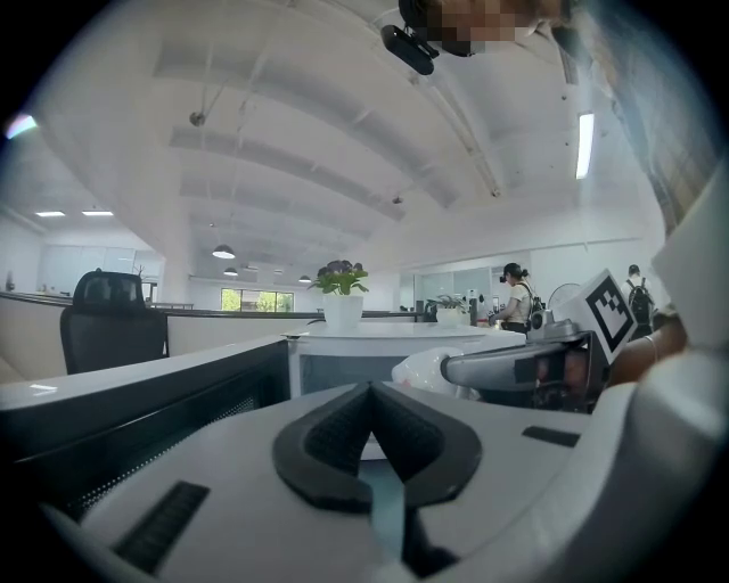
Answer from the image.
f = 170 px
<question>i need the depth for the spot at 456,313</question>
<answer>The camera is 366 mm from the spot at 456,313.</answer>
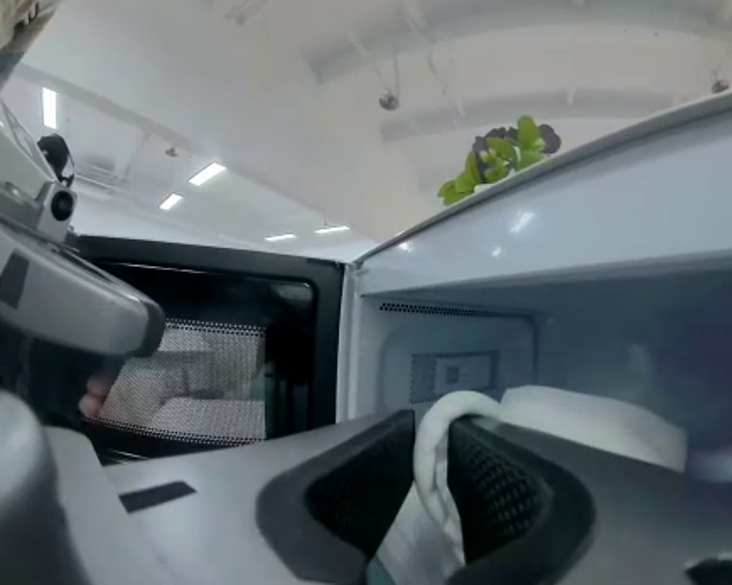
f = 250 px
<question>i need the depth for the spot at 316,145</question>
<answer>The camera is 2897 mm from the spot at 316,145.</answer>
